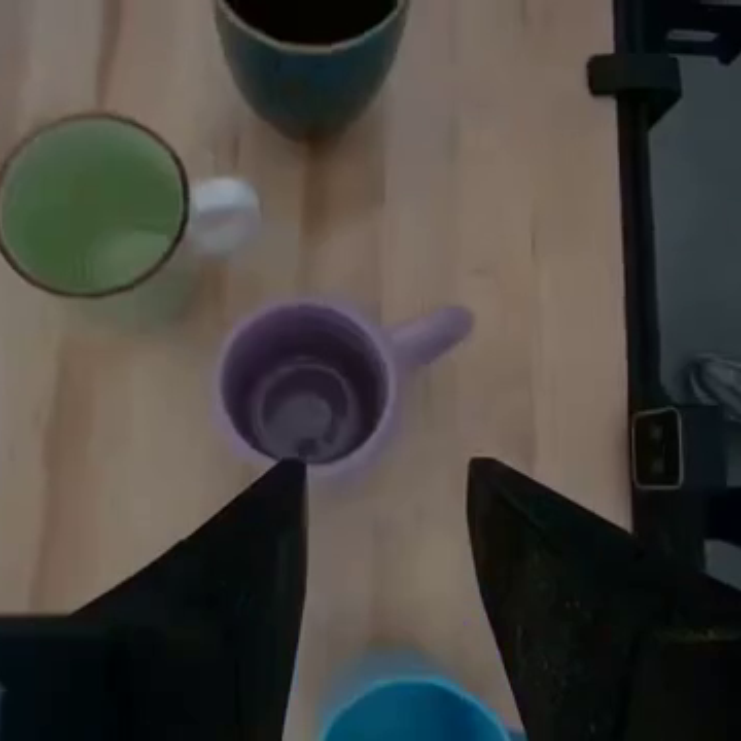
Query: If you edit the photo so the green mug at pixel <110, 229> and the handle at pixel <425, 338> trade places, would the handle then be on the right or left of the green mug at pixel <110, 229>?
Result: left
Query: In a mirror-image copy of this picture, where would the handle be relative to the green mug at pixel <110, 229>: left or right?
Result: left
